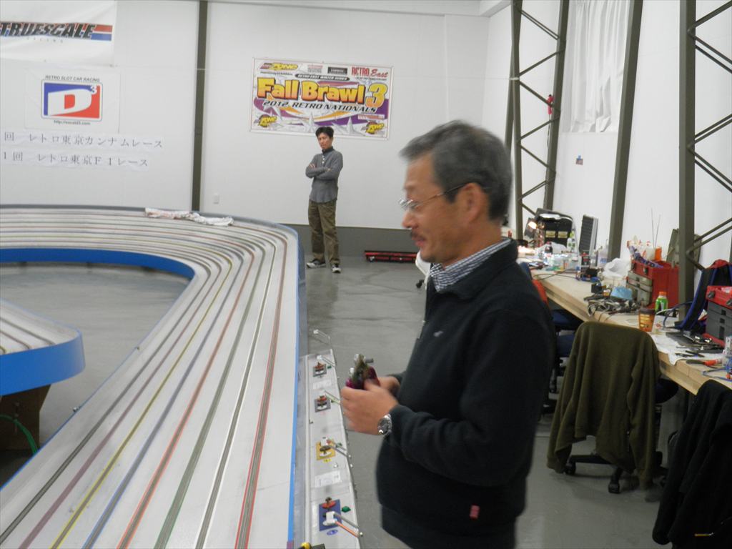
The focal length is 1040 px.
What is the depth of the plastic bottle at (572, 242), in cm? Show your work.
Endpoints: (573, 228), (572, 252)
Actual size ≈ 20.3 cm
Apparent size = sqrt((573 - 572)^2 + (252 - 228)^2) = 24 px
Depth = focal length * actual size / apparent size = 1040 * 20.3 / 24 = 879.7 cm
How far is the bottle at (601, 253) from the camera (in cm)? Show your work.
Endpoints: (604, 241), (603, 266)
Actual size ≈ 19.6 cm
Apparent size = sqrt((604 - 603)^2 + (266 - 241)^2) = 25 px
Depth = focal length * actual size / apparent size = 1040 * 19.6 / 25 = 815.4 cm
